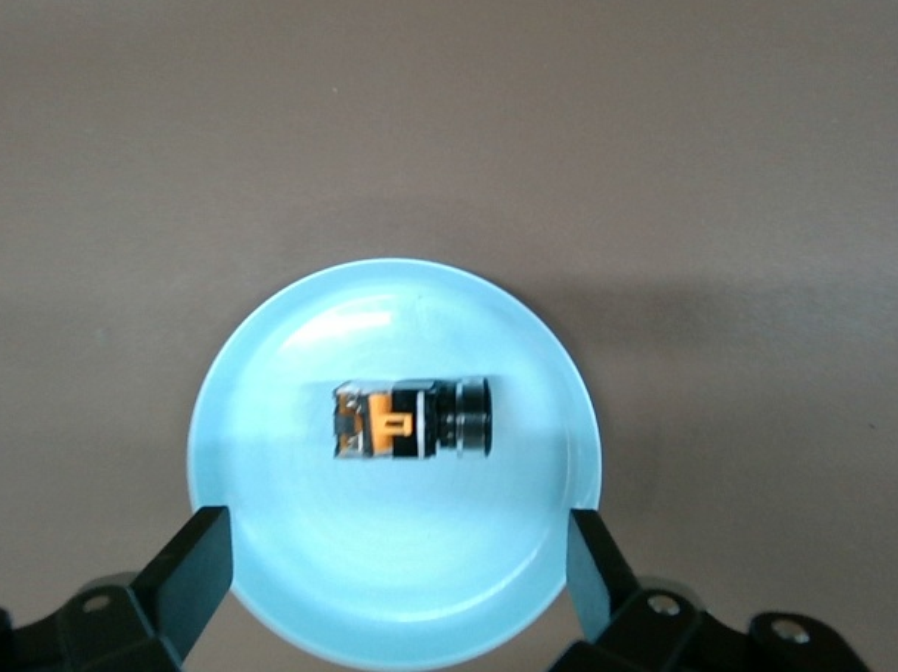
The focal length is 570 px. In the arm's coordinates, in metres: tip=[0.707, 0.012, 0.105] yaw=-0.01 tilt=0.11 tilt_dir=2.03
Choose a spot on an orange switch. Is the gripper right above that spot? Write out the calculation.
Orange switch: pixel (409, 419)
Where the gripper would land: (424, 460)
Error right in the picture ≈ -0.003 m
Error up in the picture ≈ 0.024 m
Picture right, in the arm's axes = (cos(yaw), sin(yaw)) = (cos(-0.01), sin(-0.01)) = (1.000, -0.010)
Picture up, in the arm's axes = (-sin(yaw), cos(yaw)) = (0.010, 1.000)
Move = error right * picture right + error up * picture up = -0.003 * (1.000, -0.010) + 0.024 * (0.010, 1.000) = (-0.003, 0.024) m
Target = tip + move = (0.707, 0.012) + (-0.003, 0.024) = (0.704, 0.036) m
Length of the move = sqrt((-0.003)^2 + 0.024^2) = 0.024 m
Lined up (within 0.02 m)? 0.024 >= 0.02, so no
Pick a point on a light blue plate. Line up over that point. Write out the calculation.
Light blue plate: pixel (401, 584)
Where the gripper would land: (424, 460)
Error right in the picture ≈ -0.011 m
Error up in the picture ≈ -0.059 m
Picture right, in the arm's axes = (cos(yaw), sin(yaw)) = (cos(-0.01), sin(-0.01)) = (1.000, -0.010)
Picture up, in the arm's axes = (-sin(yaw), cos(yaw)) = (0.010, 1.000)
Move = error right * picture right + error up * picture up = -0.011 * (1.000, -0.010) + (-0.059) * (0.010, 1.000) = (-0.012, -0.059) m
Target = tip + move = (0.707, 0.012) + (-0.012, -0.059) = (0.695, -0.047) m
Length of the move = sqrt((-0.012)^2 + (-0.059)^2) = 0.060 m
Lined up to begin with (within 0.02 m)? 0.060 >= 0.02, so no
